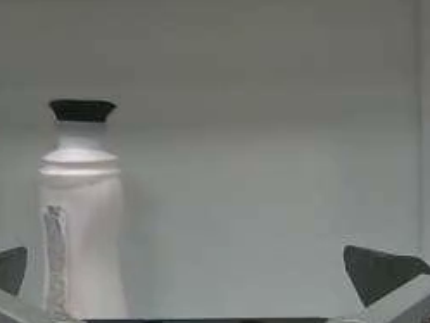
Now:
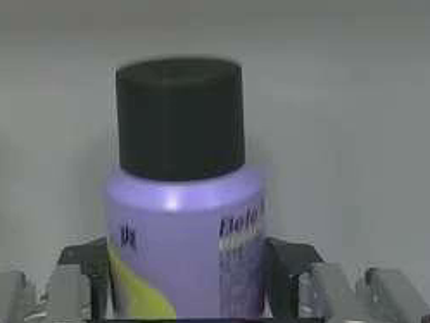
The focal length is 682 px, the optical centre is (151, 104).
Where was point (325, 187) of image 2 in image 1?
[339, 216]
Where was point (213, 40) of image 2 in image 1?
[270, 131]
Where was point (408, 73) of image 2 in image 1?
[381, 147]
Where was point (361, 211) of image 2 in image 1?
[361, 231]
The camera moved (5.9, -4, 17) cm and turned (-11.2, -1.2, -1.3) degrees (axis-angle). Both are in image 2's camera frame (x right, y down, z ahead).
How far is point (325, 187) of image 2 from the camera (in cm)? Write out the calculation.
Match in image 1: (339, 216)
Lens distortion: small
Without the rotation = (339, 216) rotated by (11.2, 1.2, 1.3) degrees = (351, 86)
Disparity in y = 86 − 187 = -101 px
Pixels from centre = 86 − 104 = -18 px
Depth = (focal length × move down − pixels from centre × move ahead) ÷ disparity = (682 × (-4) − (-18) × 17) ÷ (-101) = (-2728 − (-306)) ÷ (-101) = -2422 ÷ (-101) = 24.0 cm
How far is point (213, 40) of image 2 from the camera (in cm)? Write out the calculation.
Match in image 1: (270, 131)
Lens distortion: small
Without the rotation = (270, 131) rotated by (11.2, 1.2, 1.3) degrees = (287, 0)
Disparity in x = 287 − 213 = 74 px
Pixels from centre = 287 − 151 = 136 px
Depth = (focal length × move right − pixels from centre × move ahead) ÷ disparity = (682 × 5.9 − 136 × 17) ÷ 74 = (4023.8 − 2312) ÷ 74 = 1711.8 ÷ 74 = 23.1 cm
